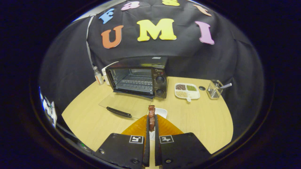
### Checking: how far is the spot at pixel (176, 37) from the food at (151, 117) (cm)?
It comes to 67.0 centimeters.

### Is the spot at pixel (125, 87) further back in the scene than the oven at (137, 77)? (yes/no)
No

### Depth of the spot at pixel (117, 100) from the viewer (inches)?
I'd say 15.9 inches.

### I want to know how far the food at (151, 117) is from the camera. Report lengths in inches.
5.0 inches from the camera.

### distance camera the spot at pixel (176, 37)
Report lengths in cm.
Maybe 48.4 centimeters.

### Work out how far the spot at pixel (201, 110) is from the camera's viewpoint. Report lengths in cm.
Its depth is about 29.2 centimeters.

